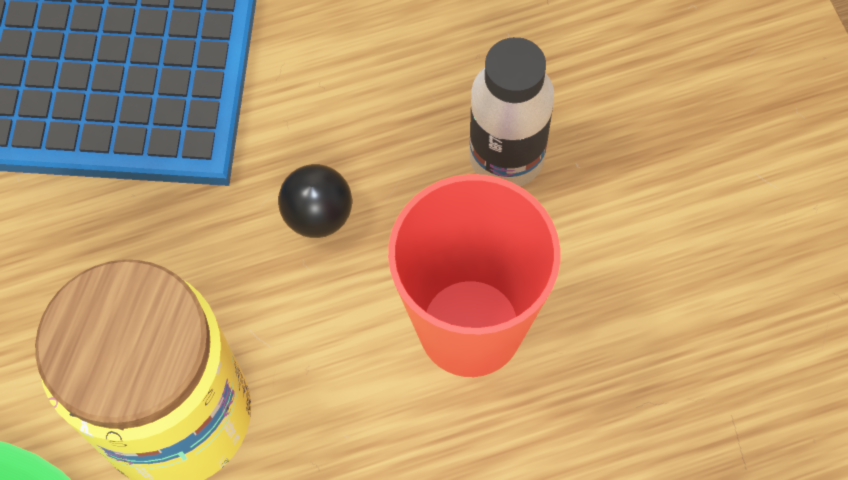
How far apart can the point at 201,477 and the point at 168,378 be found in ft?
0.380

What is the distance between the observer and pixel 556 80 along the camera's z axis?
2.499 feet

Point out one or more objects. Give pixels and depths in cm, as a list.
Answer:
- ball (315, 201): 69.4 cm
- bottle (511, 112): 66.3 cm

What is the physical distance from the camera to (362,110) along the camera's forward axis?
2.481ft

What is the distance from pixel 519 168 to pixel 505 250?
6.3 centimetres

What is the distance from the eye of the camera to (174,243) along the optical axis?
0.727m

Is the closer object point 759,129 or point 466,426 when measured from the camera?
point 466,426

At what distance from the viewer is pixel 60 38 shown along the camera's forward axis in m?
0.758

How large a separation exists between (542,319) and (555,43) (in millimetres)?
169

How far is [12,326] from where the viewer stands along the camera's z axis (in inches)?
27.96

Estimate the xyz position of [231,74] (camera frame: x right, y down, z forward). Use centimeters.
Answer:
(-10.9, -9.3, 75.1)

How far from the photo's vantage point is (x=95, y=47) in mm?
759

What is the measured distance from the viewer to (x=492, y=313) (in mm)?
704

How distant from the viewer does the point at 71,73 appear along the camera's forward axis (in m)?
0.749

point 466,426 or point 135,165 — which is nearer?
point 466,426

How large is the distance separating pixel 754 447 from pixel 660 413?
0.050 meters

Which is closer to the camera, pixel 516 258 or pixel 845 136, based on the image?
pixel 516 258

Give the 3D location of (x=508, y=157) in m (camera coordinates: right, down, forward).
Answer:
(0.045, -0.043, 0.700)
